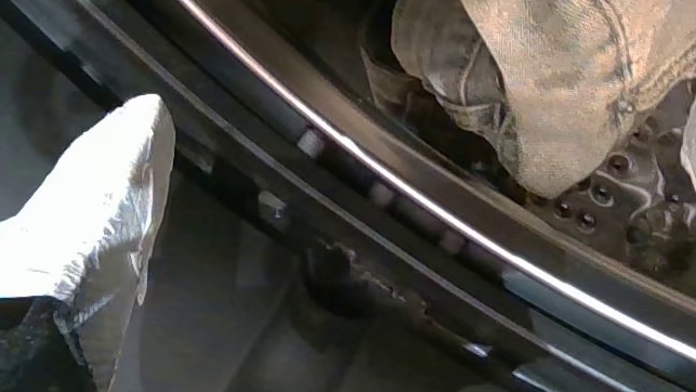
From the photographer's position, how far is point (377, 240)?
0.177 m

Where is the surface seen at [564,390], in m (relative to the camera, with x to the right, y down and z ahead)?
(0.055, 0.049, 0.178)

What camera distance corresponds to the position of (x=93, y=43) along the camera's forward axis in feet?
0.509

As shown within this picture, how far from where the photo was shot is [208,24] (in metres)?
0.157

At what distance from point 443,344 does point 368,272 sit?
2.8 centimetres

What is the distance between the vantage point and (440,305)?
0.179 meters

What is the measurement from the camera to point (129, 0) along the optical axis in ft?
0.510

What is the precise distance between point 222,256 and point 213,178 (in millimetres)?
19

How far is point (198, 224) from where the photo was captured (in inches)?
6.79

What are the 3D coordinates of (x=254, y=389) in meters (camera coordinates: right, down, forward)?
(-0.022, 0.046, 0.173)

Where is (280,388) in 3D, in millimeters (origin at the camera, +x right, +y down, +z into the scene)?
(-16, 46, 174)

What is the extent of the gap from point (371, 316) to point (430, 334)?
16 mm

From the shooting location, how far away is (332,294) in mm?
182

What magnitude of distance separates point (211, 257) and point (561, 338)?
0.294ft

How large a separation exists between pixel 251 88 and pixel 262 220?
34 mm

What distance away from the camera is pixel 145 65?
160 mm

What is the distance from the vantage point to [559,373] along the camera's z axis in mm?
178

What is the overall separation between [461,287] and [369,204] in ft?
0.103
